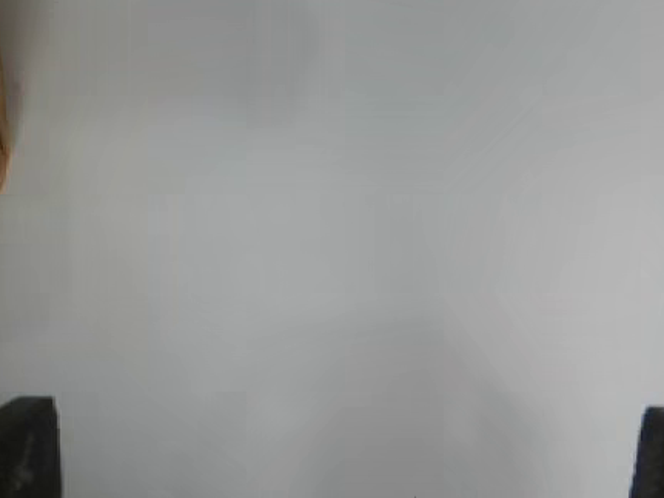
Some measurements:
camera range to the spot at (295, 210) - 32.0cm.
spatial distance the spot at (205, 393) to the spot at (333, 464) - 6.2cm.
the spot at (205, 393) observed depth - 33.5cm.
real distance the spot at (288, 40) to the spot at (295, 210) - 6.6cm.
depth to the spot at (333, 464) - 33.8cm.
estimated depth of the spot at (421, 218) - 31.7cm.
